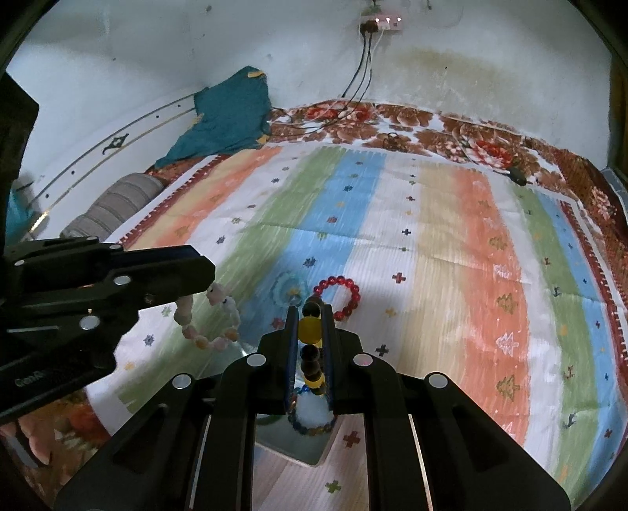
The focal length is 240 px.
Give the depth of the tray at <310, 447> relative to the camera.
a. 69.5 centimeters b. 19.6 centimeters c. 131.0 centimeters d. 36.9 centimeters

b.

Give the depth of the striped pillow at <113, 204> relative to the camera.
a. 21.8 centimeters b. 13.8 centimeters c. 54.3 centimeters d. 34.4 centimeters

c.

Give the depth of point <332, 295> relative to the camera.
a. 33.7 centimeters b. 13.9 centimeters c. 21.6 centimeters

a.

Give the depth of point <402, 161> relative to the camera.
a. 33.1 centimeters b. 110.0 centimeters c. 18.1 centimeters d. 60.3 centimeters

d.

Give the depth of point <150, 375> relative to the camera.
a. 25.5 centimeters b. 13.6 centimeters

a.

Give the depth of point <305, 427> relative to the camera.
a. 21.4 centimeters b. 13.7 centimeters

a.

